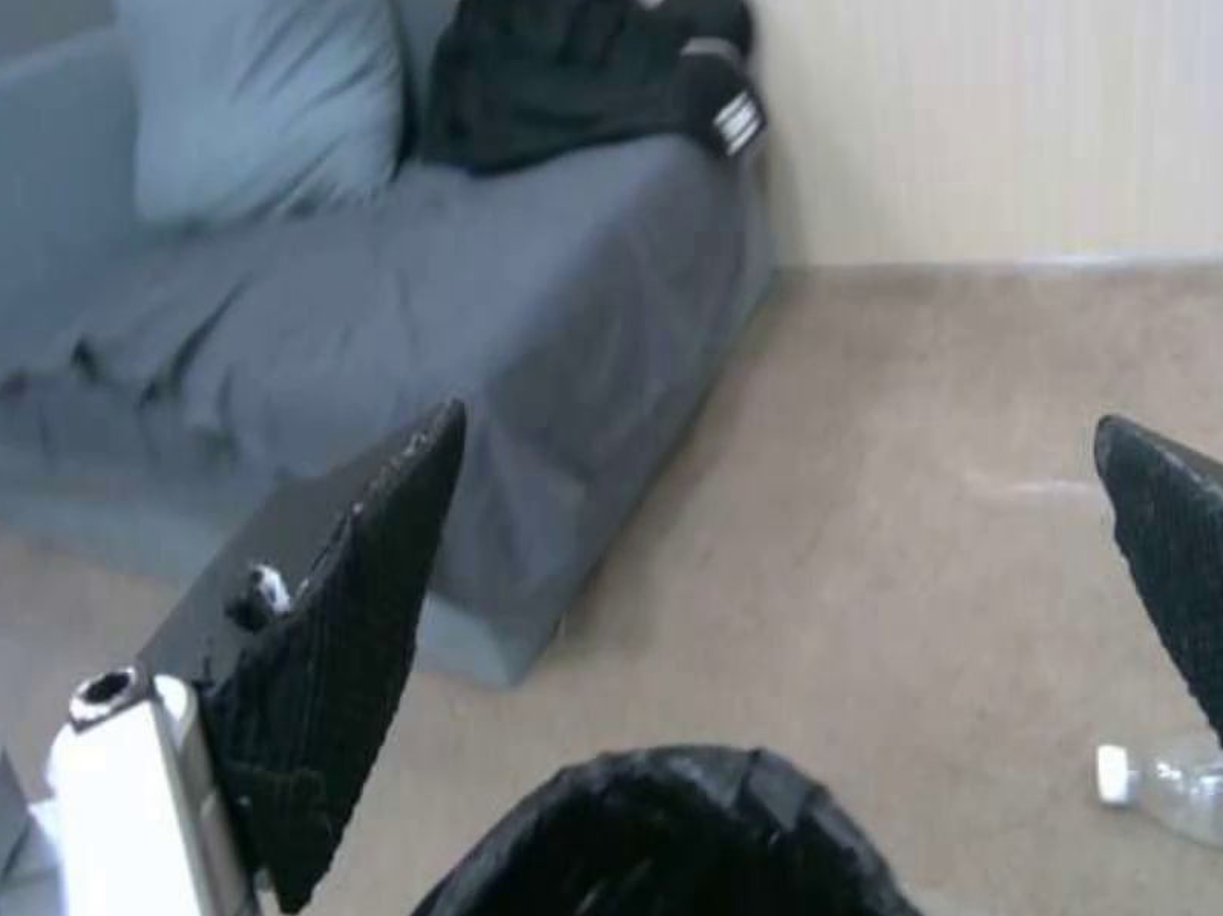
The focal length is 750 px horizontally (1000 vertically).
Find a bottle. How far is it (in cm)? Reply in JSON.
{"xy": [1179, 791], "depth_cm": 52.2}
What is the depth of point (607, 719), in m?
0.74
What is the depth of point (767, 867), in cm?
33.9
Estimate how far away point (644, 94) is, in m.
1.04
